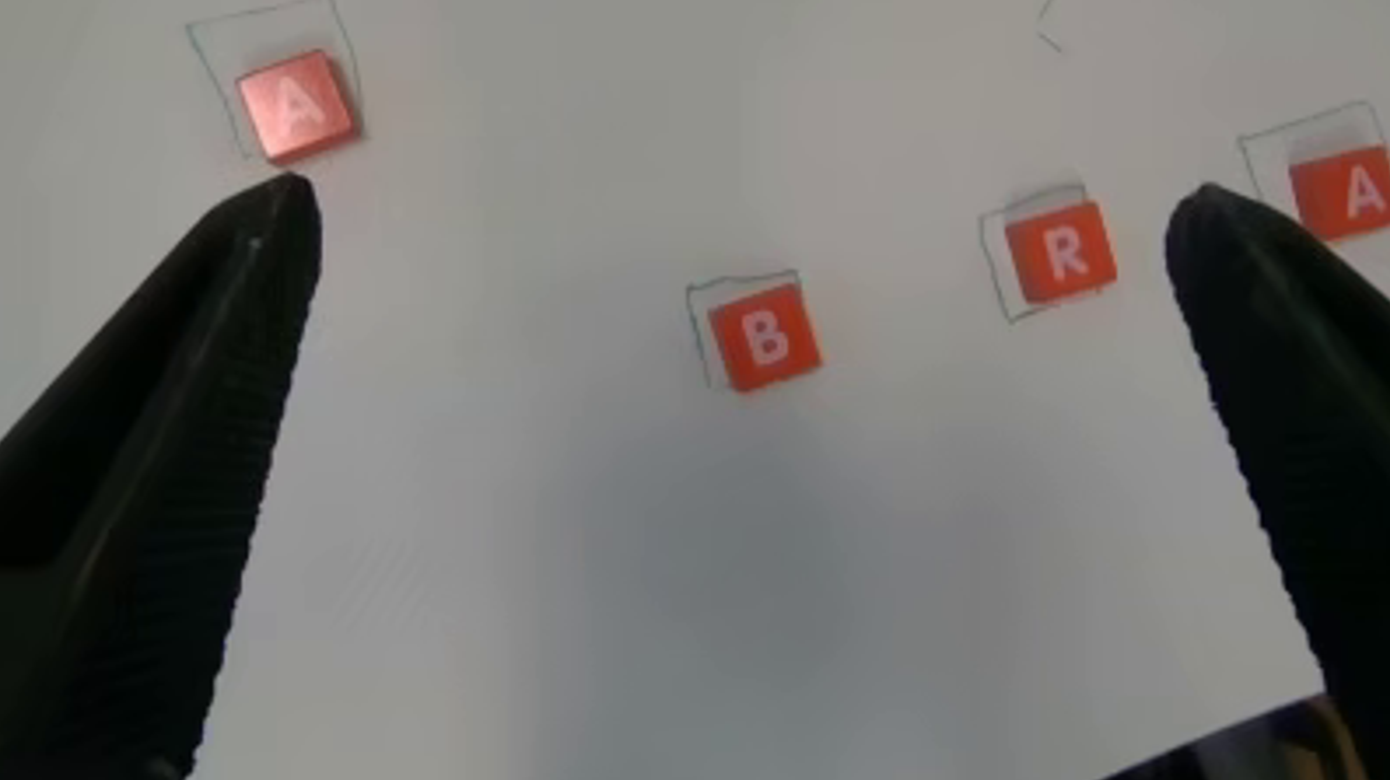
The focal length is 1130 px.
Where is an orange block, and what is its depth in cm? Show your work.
Position in the image: (1062, 246)
Edges: (1018, 265), (1109, 241)
Apparent span = sqrt((1109 - 1018)^2 + (265 - 241)^2) = 94 px
Physical span ≈ 3.3 cm
Depth = focal length * physical span / apparent span = 1130 * 3.3 / 94 = 39.7 cm
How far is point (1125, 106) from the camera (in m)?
0.41
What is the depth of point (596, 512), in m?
0.39
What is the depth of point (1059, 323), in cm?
40.9
